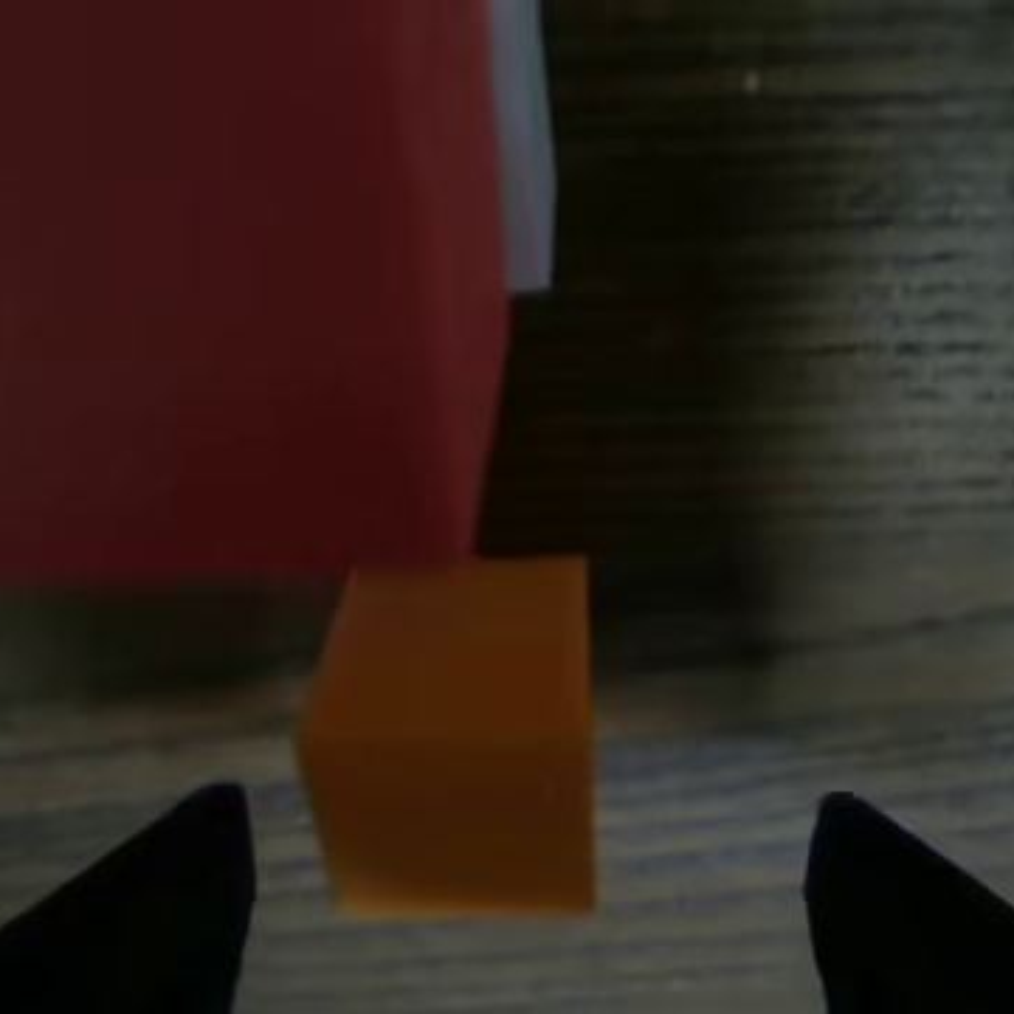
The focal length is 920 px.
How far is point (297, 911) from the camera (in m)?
0.131
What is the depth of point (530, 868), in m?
0.083
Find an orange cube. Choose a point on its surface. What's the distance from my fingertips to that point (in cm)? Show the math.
Where the fingertips would meet: at (520, 847), depth ≈ 9.6 cm
Orange cube: at (446, 728), depth ≈ 7.8 cm
Forward = object depth - fingertip depth = 7.8 - 9.6 = -1.8 cm
Right of the fingertips ≈ -0.6 cm
Down from the fingertips ≈ -1.7 cm
Total distance = √(forward² + right² + down²) = √((-1.8)² + (-0.6)² + (-1.7)²) = 2.5 cm
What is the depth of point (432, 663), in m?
0.085
